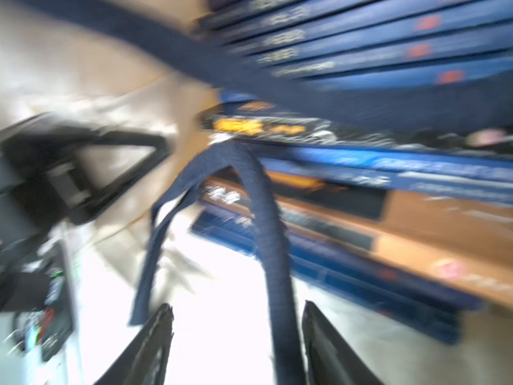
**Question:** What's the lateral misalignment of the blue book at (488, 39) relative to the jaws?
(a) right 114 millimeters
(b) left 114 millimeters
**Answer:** (a) right 114 millimeters

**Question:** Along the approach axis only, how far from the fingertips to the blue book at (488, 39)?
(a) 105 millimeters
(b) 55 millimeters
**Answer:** (b) 55 millimeters

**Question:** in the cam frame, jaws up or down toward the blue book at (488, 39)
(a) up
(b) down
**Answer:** (a) up

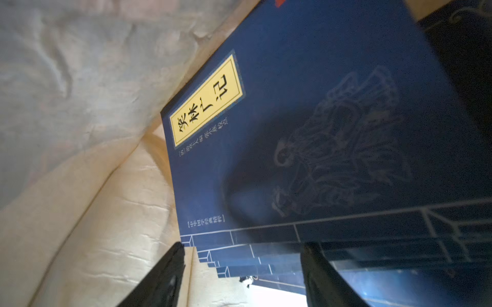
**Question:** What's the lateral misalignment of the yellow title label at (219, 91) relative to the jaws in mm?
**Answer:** left 17 millimeters

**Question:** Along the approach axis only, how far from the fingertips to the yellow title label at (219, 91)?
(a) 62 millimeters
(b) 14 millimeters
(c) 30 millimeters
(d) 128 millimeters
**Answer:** (a) 62 millimeters

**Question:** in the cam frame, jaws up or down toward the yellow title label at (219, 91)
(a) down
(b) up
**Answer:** (b) up

